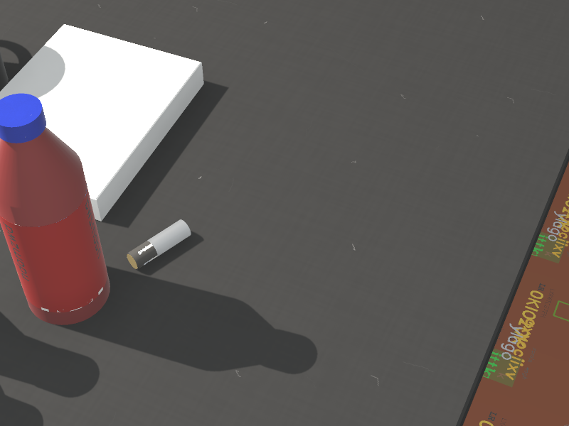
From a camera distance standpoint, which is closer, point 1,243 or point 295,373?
point 295,373

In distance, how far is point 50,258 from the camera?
64.1 centimetres

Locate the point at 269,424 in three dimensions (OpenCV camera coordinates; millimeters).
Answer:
(-10, 138, 641)

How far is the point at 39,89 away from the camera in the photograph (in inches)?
32.56

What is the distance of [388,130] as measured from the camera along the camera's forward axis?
826 millimetres

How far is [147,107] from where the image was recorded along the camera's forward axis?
81.0cm

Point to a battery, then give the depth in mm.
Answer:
[158, 244], 728 mm

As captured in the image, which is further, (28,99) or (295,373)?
(295,373)

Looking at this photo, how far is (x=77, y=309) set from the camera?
68.7 cm

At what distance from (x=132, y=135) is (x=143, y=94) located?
51mm

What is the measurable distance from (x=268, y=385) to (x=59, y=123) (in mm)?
290

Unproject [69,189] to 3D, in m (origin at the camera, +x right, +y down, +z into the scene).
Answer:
(-0.134, -0.014, 0.612)

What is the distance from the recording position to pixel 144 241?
29.42 inches

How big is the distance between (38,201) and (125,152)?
179mm

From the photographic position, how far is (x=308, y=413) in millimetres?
646

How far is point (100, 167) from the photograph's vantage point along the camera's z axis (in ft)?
2.507

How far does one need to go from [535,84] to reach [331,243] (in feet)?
0.851

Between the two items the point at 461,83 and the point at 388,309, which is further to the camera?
the point at 461,83
